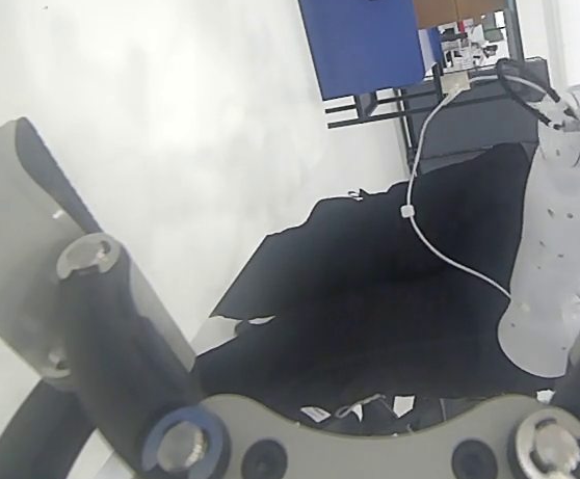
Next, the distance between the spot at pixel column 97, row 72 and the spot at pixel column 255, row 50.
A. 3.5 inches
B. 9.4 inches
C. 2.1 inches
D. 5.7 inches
B. 9.4 inches
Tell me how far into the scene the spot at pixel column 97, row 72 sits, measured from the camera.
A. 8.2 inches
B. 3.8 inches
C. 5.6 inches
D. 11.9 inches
D. 11.9 inches
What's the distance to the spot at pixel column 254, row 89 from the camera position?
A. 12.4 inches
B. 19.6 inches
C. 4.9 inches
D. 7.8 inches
B. 19.6 inches
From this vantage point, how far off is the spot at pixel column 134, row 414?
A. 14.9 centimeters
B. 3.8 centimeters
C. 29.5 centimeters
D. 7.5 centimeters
D. 7.5 centimeters
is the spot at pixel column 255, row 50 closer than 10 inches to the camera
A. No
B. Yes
A. No
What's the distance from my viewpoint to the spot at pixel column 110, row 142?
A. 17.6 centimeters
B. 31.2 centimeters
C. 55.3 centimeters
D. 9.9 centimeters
B. 31.2 centimeters
